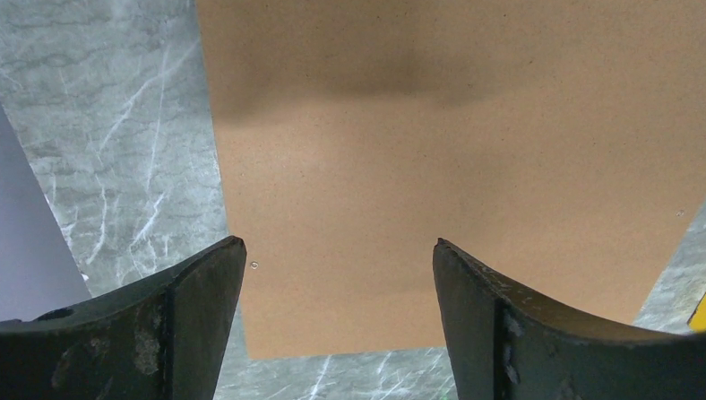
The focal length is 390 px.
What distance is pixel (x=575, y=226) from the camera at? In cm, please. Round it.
About 26 cm.
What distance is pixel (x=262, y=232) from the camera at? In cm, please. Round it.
About 23 cm.
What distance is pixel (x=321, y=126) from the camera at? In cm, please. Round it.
About 20 cm.
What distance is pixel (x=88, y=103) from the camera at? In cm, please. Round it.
About 18 cm.
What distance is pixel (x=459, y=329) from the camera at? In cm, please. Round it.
About 11 cm.
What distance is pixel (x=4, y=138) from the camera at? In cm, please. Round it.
About 19 cm.
